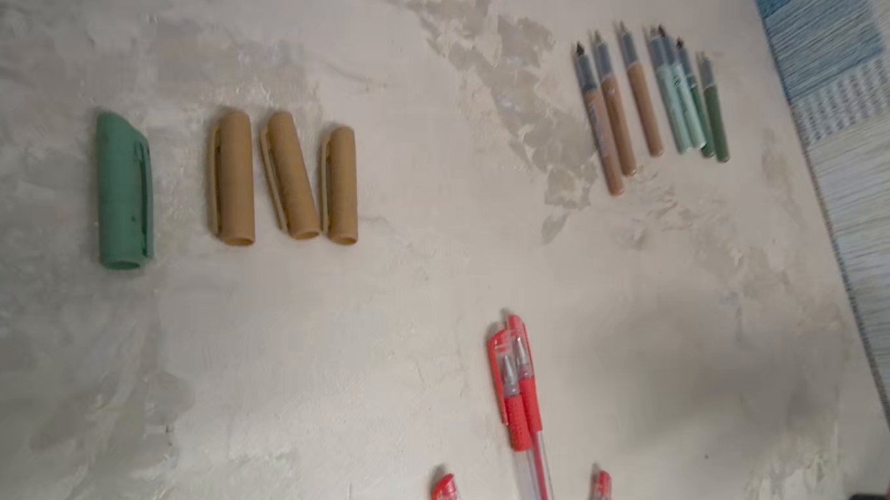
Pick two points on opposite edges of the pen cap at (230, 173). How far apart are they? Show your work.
Real size ~ 5.8 cm
Endpoints: (229, 112), (232, 245)
Size in the image = sqrt((232 - 229)**2 + (245 - 112)**2) = 133 px
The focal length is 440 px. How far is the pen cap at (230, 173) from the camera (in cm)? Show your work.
Distance from the camera = focal length * real size / size in the image = 440 * 5.8 / 133 = 19.2 cm
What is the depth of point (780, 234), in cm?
51.8
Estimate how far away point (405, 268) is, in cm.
24.3
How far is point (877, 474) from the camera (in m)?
0.53
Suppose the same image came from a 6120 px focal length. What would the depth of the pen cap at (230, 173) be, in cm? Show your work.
Distance from the camera = focal length * real size / size in the image = 6120 * 5.8 / 133 = 266.9 cm
